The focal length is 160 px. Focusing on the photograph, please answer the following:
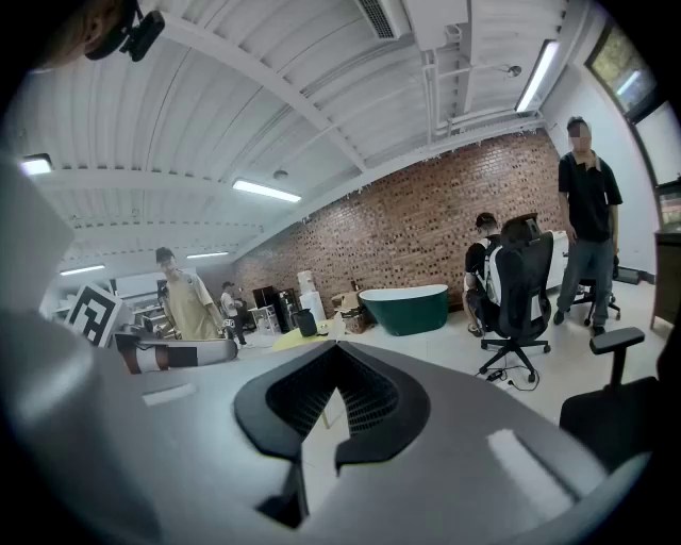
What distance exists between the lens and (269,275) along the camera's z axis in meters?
4.227

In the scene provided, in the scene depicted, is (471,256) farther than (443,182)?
No

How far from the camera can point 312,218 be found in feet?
10.804

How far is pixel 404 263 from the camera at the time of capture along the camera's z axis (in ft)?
8.216

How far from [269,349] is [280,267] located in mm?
1978

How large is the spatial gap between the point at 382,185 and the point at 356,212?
2.093 feet

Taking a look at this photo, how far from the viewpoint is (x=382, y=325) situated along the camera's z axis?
2299mm

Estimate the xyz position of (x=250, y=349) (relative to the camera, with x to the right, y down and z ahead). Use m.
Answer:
(-1.901, 1.737, 2.970)

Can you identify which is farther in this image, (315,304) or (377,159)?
(315,304)

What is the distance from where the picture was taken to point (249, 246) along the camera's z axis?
4.577m

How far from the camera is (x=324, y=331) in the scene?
1.098m

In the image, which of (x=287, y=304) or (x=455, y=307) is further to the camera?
(x=287, y=304)

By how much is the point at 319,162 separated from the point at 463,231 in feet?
8.130

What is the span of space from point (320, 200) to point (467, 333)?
3.271m

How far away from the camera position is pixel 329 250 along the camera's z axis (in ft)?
10.431

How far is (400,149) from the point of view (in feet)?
7.434

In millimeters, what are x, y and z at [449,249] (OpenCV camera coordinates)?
(1642, -279, 2136)

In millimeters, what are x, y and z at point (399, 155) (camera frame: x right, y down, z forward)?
(994, -1872, 2280)

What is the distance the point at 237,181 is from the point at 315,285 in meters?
2.431

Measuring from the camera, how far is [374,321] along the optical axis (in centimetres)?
289.4

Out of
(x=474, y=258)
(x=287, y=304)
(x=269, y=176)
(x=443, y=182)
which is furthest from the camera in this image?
(x=287, y=304)

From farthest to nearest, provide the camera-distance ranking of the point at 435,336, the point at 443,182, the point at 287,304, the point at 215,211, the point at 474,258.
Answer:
the point at 287,304, the point at 215,211, the point at 443,182, the point at 435,336, the point at 474,258

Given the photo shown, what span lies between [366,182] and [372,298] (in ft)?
6.525
